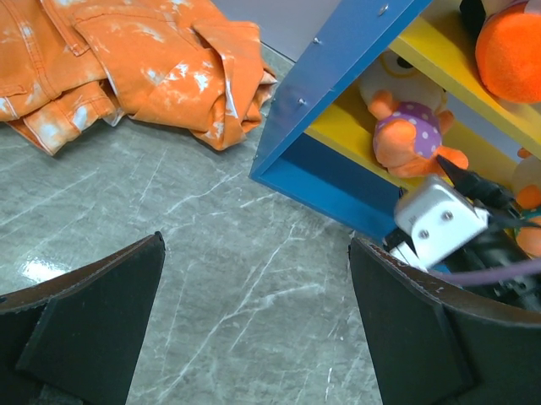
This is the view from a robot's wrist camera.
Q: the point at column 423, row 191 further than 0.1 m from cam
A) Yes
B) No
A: A)
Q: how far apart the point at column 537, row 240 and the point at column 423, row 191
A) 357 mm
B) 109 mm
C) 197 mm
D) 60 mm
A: A)
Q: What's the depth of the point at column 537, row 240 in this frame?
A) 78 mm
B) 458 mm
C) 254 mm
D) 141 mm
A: B)
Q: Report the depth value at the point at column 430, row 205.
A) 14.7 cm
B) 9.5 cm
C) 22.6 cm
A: C)
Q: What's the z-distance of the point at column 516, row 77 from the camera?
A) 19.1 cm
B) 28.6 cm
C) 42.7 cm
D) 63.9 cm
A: B)
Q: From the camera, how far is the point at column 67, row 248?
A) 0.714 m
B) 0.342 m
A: B)
